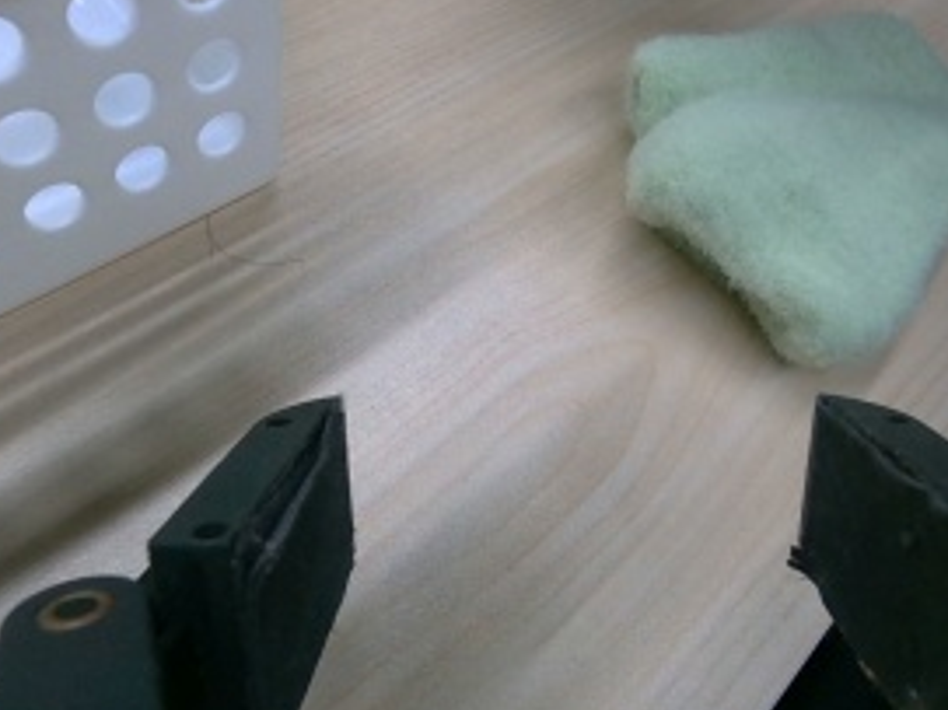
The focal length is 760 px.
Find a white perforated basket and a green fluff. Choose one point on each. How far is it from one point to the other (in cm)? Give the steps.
White perforated basket: at (33, 117), depth ~ 10.4 cm
Green fluff: at (813, 155), depth ~ 16.3 cm
Gap in the image plane ~ 13.1 cm
Depth gap = 16.3 - 10.4 = 5.9 cm
Straight-line distance = sqrt(gap in the image plane**2 + depth gap**2) = sqrt(13.1**2 + 5.9**2) = 14.4 cm
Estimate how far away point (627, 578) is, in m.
0.138
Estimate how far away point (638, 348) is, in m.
0.162
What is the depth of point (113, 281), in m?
0.140
